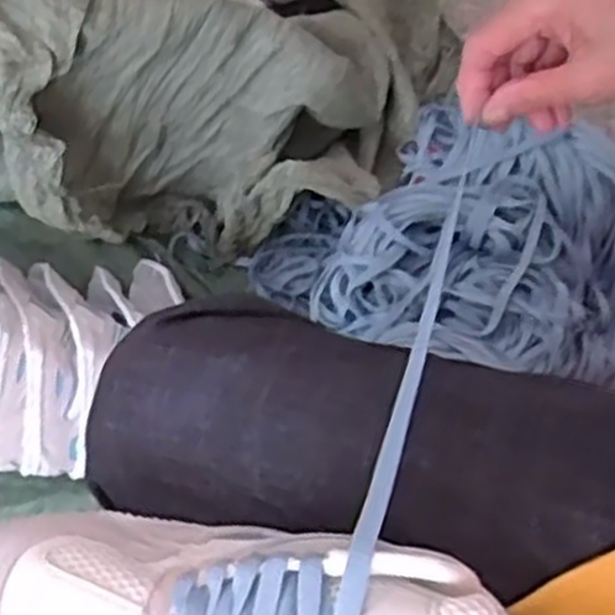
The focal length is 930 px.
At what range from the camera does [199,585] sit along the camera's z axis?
34.5cm

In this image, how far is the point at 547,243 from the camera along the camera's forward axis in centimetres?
81.4

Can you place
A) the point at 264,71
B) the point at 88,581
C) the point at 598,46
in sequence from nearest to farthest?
the point at 88,581, the point at 598,46, the point at 264,71

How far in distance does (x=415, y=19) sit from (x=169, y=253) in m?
0.418

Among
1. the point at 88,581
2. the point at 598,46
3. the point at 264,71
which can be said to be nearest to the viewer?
the point at 88,581

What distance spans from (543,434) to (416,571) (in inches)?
4.15

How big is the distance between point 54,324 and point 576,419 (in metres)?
0.471

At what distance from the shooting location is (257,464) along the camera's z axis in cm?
39.6

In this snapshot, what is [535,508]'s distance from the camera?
39.1 centimetres

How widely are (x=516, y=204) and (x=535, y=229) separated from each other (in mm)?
26

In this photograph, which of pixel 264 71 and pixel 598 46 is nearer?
pixel 598 46

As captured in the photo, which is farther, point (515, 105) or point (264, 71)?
point (264, 71)

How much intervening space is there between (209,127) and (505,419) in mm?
527

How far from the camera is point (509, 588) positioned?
38.3cm

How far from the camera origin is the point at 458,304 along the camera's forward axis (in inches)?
30.74

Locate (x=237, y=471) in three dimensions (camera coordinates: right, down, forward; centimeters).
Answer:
(-3.0, 6.8, 39.6)

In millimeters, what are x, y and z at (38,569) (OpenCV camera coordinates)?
(-98, 95, 339)

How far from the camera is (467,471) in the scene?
1.293ft

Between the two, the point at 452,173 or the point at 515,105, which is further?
the point at 452,173

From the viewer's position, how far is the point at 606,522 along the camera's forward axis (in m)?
0.386

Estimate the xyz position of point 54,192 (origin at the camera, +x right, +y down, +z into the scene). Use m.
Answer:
(-0.208, -0.095, 0.744)

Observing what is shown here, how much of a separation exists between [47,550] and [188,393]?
88 millimetres

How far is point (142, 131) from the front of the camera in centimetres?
82.5
